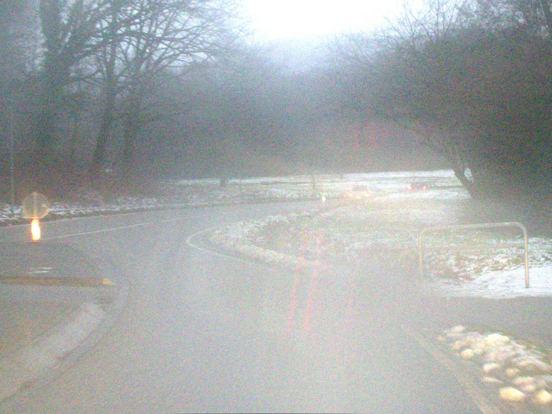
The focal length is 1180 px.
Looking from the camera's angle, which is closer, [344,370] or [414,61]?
[344,370]

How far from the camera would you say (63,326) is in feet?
39.0

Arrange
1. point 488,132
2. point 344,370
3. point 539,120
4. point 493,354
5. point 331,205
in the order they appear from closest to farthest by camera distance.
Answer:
point 344,370 < point 493,354 < point 488,132 < point 539,120 < point 331,205

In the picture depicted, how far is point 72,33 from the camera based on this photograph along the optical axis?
75310 mm

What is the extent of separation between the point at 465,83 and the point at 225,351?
36.6m

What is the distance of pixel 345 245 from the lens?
30.5 m

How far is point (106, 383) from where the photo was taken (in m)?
9.13

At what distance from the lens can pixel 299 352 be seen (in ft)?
37.6

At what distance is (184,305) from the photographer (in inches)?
609

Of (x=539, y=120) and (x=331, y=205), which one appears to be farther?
(x=331, y=205)

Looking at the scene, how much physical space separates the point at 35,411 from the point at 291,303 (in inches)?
345

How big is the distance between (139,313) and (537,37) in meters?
23.6

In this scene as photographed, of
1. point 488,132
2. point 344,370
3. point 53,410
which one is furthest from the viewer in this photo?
point 488,132

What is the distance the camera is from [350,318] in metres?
14.6

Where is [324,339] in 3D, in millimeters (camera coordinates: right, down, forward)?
(536, 1460, 13154)

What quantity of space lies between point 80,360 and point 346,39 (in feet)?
130

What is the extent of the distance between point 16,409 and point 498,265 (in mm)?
15515

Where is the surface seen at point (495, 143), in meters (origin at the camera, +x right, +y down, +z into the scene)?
(7.79, -2.23, 42.01)

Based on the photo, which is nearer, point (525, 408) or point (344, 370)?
point (525, 408)

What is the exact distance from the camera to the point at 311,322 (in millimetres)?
14422

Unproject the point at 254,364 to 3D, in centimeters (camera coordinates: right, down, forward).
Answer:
(-20, 139, 1053)

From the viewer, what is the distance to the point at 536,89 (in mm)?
41718

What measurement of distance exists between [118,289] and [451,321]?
5.62 m
